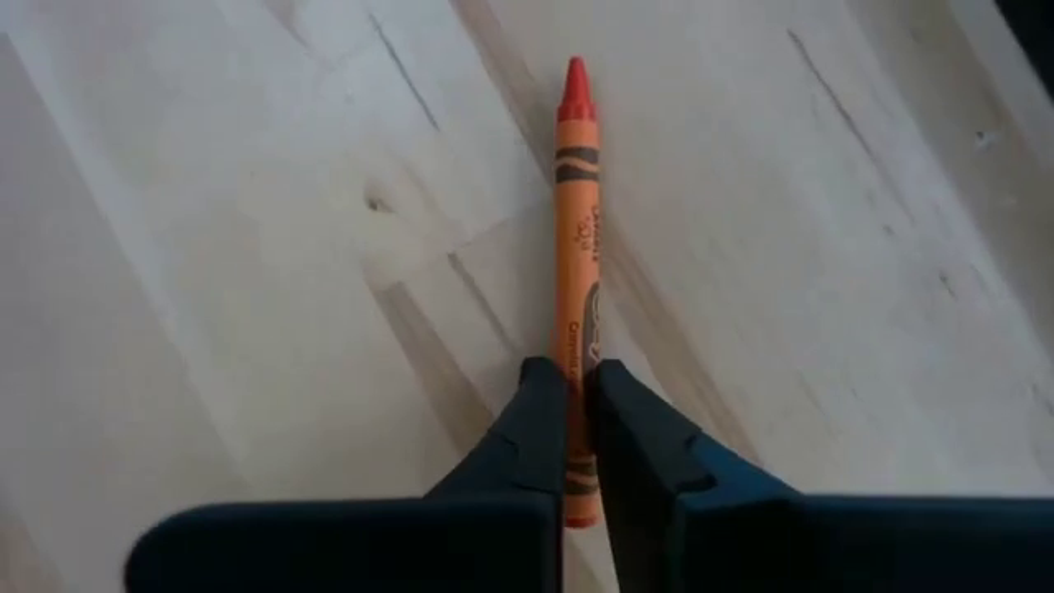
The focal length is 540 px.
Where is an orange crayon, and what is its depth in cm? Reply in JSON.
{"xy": [577, 167], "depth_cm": 9.0}
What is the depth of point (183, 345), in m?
0.100
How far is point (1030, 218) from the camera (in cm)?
9.2
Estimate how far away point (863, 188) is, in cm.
9.3
